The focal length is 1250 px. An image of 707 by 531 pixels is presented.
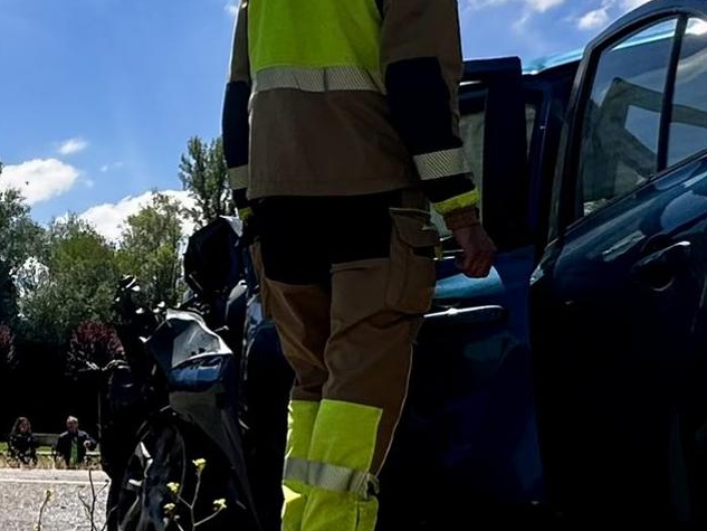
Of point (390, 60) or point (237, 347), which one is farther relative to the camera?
point (237, 347)

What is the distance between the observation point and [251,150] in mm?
3162

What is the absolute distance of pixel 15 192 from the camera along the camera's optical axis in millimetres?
73955

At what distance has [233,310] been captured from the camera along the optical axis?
4726 mm

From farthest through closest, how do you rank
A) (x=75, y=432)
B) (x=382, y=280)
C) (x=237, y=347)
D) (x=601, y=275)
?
1. (x=75, y=432)
2. (x=237, y=347)
3. (x=601, y=275)
4. (x=382, y=280)

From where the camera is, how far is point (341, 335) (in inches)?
117

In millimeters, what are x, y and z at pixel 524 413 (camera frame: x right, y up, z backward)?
(480, -417, -3614)

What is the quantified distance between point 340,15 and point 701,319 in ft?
3.83

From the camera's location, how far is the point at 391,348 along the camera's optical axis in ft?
9.72

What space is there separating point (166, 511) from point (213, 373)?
2.06 m

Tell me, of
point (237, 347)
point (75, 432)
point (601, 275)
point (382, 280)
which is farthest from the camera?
point (75, 432)

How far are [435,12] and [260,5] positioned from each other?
531 millimetres

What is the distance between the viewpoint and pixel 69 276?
73.0m

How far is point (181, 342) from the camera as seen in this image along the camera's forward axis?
4.72 meters

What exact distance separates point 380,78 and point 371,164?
0.21 meters

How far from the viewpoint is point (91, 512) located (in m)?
2.63

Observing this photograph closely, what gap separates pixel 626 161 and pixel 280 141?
1217 millimetres

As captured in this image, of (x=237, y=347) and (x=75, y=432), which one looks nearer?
(x=237, y=347)

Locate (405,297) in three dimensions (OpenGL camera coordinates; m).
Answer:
(0.12, -0.08, -2.94)

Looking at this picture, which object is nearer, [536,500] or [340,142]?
[340,142]

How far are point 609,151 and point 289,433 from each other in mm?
1370

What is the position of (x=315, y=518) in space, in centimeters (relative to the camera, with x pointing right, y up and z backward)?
(-9, -58, -289)

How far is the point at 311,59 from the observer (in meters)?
3.08
